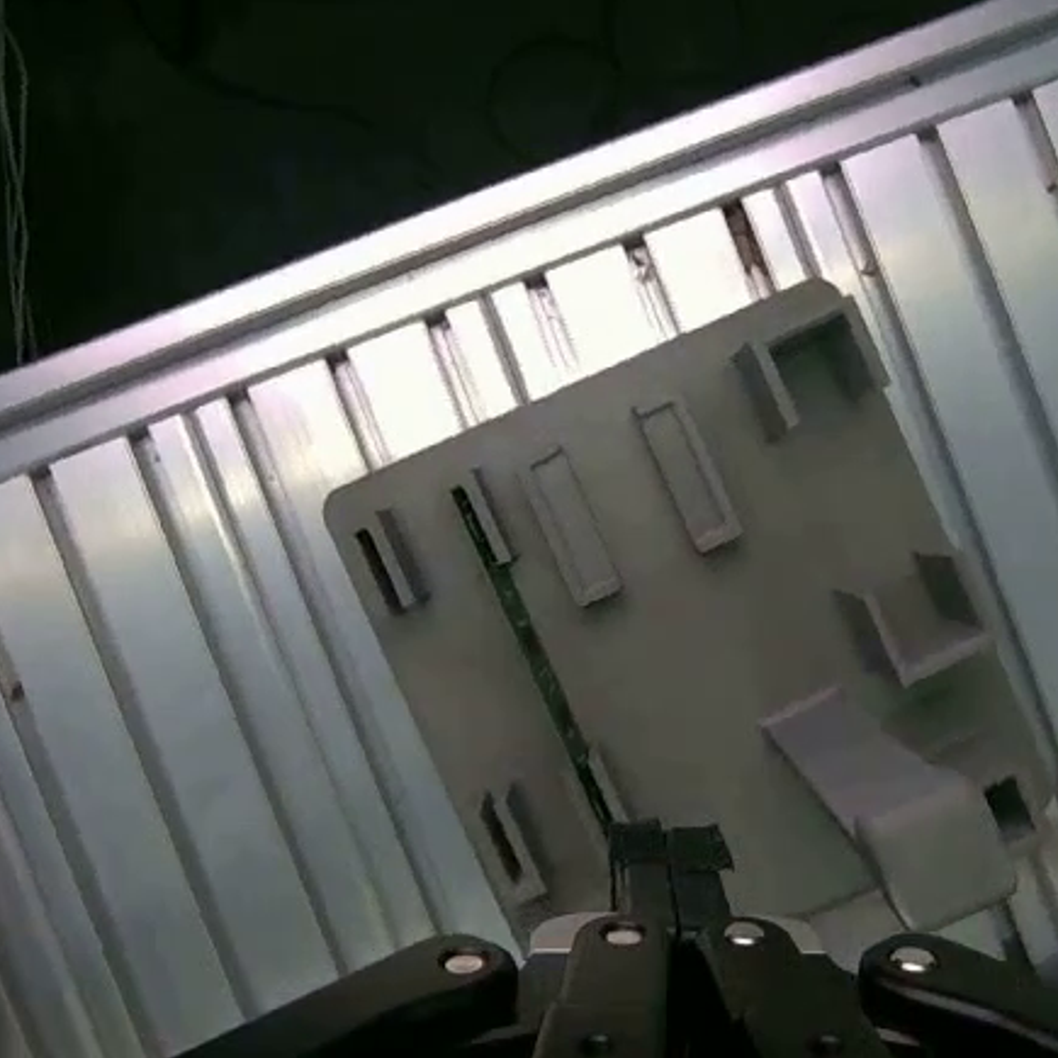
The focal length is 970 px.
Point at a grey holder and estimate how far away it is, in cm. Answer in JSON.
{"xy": [918, 818], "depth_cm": 21.9}
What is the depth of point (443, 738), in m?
0.353
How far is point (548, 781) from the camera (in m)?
0.354
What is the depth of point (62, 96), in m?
1.172
